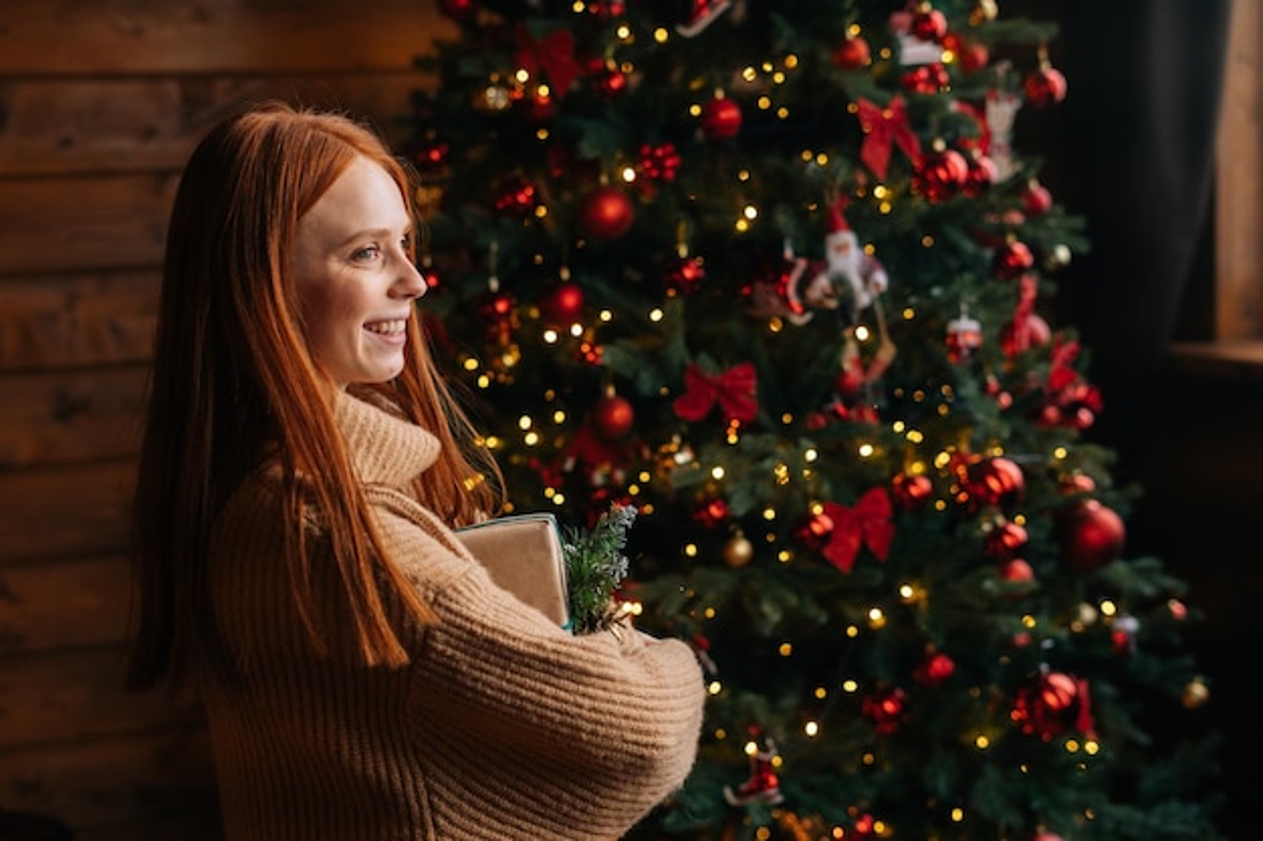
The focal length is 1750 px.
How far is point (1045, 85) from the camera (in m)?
3.049
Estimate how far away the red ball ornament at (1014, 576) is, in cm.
287.1
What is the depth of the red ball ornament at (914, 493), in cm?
271.3
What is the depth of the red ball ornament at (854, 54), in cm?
273.8
